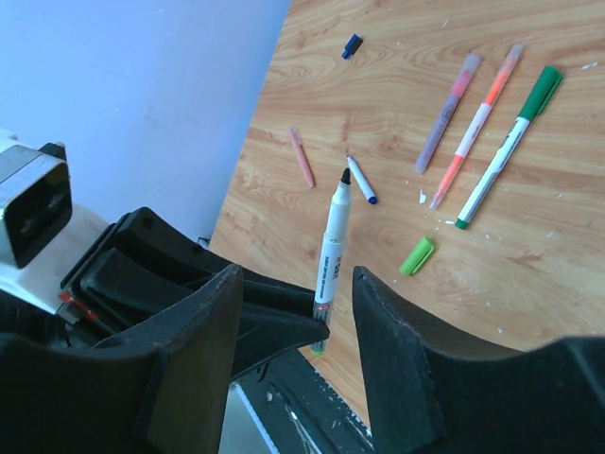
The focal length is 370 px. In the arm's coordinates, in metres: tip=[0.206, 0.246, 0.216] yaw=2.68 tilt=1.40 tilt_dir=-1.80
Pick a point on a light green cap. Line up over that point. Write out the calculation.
Light green cap: pixel (425, 248)
Going straight down, the gripper lands at: (517, 322)
Offset right in the picture ≈ -0.061 m
Offset up in the picture ≈ 0.073 m
Picture right, in the arm's axes = (cos(yaw), sin(yaw)) = (cos(2.68), sin(2.68)) = (-0.895, 0.445)
Picture up, in the arm's axes = (-sin(yaw), cos(yaw)) = (-0.445, -0.895)
Move = offset right × picture right + offset up × picture up = -0.061 × (-0.895, 0.445) + 0.073 × (-0.445, -0.895) = (0.022, -0.092) m
Goal = tip + move = (0.206, 0.246) + (0.022, -0.092) = (0.228, 0.154) m
Length of the move = √(0.022² + (-0.092)²) = 0.095 m
Lined up already (within 0.02 m)? 0.095 ≥ 0.02, so no
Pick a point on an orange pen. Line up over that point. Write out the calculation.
Orange pen: pixel (513, 56)
Going straight down, the gripper lands at: (517, 322)
Offset right in the picture ≈ 0.050 m
Offset up in the picture ≈ 0.216 m
Picture right, in the arm's axes = (cos(yaw), sin(yaw)) = (cos(2.68), sin(2.68)) = (-0.895, 0.445)
Picture up, in the arm's axes = (-sin(yaw), cos(yaw)) = (-0.445, -0.895)
Move = offset right × picture right + offset up × picture up = 0.050 × (-0.895, 0.445) + 0.216 × (-0.445, -0.895) = (-0.141, -0.171) m
Goal = tip + move = (0.206, 0.246) + (-0.141, -0.171) = (0.065, 0.075) m
Length of the move = √((-0.141)² + (-0.171)²) = 0.222 m
Lined up already (within 0.02 m)? 0.222 ≥ 0.02, so no
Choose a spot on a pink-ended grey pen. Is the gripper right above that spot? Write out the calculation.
Pink-ended grey pen: pixel (471, 61)
Going straight down, the gripper lands at: (517, 322)
Offset right in the picture ≈ 0.017 m, ignoring height (the point only appears left of the landing spot because of the viewpoint)
Offset up in the picture ≈ 0.237 m
Picture right, in the arm's axes = (cos(yaw), sin(yaw)) = (cos(2.68), sin(2.68)) = (-0.895, 0.445)
Picture up, in the arm's axes = (-sin(yaw), cos(yaw)) = (-0.445, -0.895)
Move = offset right × picture right + offset up × picture up = 0.017 × (-0.895, 0.445) + 0.237 × (-0.445, -0.895) = (-0.121, -0.205) m
Goal = tip + move = (0.206, 0.246) + (-0.121, -0.205) = (0.085, 0.041) m
Length of the move = √((-0.121)² + (-0.205)²) = 0.238 m
Lined up (within 0.02 m)? 0.238 ≥ 0.02, so no
